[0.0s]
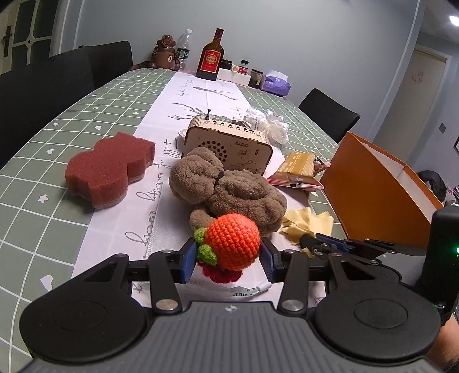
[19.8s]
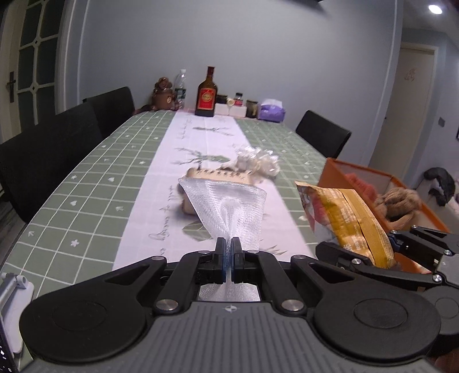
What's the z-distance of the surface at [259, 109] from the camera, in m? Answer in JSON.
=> {"result_m": 1.122}
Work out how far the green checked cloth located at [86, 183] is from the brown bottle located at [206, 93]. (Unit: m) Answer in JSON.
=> {"result_m": 0.744}
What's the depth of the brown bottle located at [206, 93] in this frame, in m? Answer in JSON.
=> {"result_m": 0.941}
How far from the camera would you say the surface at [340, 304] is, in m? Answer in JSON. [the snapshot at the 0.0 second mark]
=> {"result_m": 0.055}
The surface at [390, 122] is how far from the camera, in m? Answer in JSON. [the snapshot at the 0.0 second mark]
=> {"result_m": 2.067}
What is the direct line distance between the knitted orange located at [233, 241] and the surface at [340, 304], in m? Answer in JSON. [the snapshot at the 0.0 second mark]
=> {"result_m": 0.082}
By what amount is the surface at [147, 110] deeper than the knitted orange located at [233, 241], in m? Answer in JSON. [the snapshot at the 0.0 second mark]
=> {"result_m": 0.306}
